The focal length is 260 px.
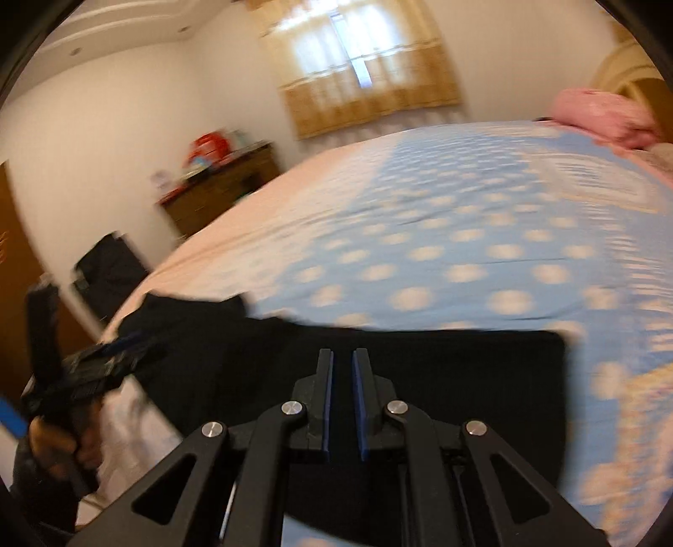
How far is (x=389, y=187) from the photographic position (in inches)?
19.26

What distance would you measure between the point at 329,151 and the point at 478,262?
1.366 metres

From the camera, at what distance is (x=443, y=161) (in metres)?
0.535

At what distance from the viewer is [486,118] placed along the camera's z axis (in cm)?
154.1

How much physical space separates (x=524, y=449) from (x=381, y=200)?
0.424 meters

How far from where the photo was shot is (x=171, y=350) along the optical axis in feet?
0.869

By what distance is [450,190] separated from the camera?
0.384 m

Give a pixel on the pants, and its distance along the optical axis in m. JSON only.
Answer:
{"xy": [505, 400], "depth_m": 0.120}

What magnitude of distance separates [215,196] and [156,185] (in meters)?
0.702

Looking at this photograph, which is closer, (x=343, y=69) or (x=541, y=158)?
(x=541, y=158)

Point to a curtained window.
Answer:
[362, 67]

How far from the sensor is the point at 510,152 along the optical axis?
47.5 centimetres

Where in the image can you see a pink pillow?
(602, 112)

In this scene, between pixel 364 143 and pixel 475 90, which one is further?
pixel 475 90

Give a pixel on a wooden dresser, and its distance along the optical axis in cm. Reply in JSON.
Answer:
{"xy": [219, 189], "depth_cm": 186.9}

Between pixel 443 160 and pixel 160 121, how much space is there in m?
2.675

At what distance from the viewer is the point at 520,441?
98 millimetres

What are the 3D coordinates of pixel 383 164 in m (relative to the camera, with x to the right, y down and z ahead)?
(0.126, -0.350, 0.661)

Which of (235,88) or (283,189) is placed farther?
(235,88)

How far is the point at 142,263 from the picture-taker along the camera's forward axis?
1.623m

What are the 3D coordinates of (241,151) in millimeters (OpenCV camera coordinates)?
(-970, -1379, 2190)
